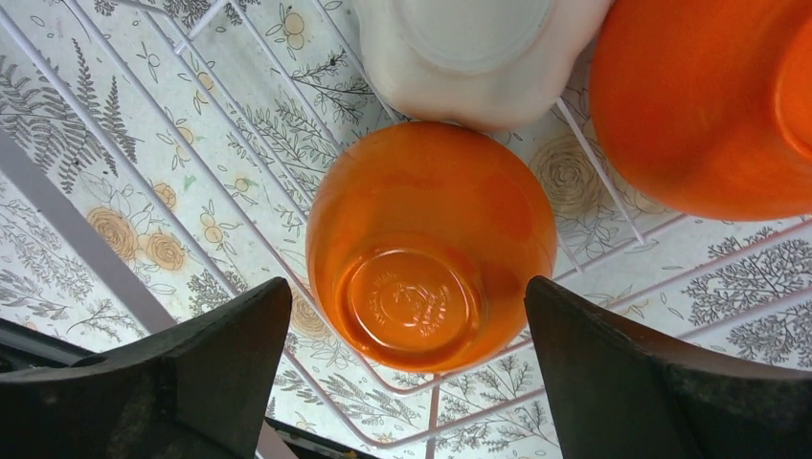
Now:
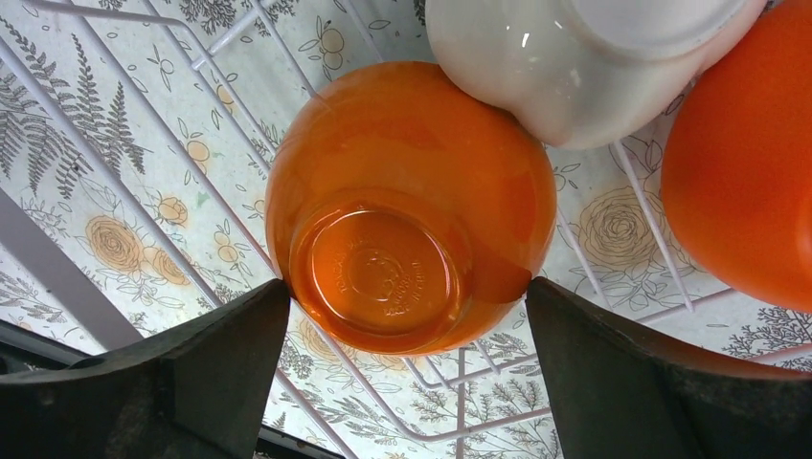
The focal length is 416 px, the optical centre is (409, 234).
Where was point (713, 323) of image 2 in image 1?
[668, 265]
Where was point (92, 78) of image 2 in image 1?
[90, 77]
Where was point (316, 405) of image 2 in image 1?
[303, 387]
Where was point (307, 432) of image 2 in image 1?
[297, 417]
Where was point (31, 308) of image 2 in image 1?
[36, 306]
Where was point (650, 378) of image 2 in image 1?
on the gripper
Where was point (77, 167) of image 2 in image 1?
[77, 162]
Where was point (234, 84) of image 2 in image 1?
[213, 69]
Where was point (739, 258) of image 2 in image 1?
[651, 167]
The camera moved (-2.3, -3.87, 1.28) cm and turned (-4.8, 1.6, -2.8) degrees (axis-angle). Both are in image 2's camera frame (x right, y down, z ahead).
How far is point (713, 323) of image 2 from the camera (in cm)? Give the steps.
Match in image 1: (668, 265)
Lens distortion: small
Corrected for the turn = (668, 265) rotated by (4.8, -1.6, 2.8) degrees = (650, 242)
Parallax in y = 242 - 323 = -81 px
Pixels from centre = 242 - 234 = 8 px
Depth = (focal length × move down - pixels from centre × move ahead) / parallax = (416 × (-3.87) - 8 × 1.28) / (-81) = (-1609.92 - 10.24) / (-81) = -1620.16 / (-81) = 20.0 cm
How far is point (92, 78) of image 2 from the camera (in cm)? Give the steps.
Match in image 1: (90, 77)
Lens distortion: small
Corrected for the turn = (90, 77) rotated by (4.8, -1.6, 2.8) degrees = (68, 15)
Parallax in y = 15 - 78 = -63 px
Pixels from centre = 15 - 234 = -219 px
Depth = (focal length × move down - pixels from centre × move ahead) / parallax = (416 × (-3.87) - (-219) × 1.28) / (-63) = (-1609.92 - (-280.32)) / (-63) = -1329.6 / (-63) = 21.1 cm
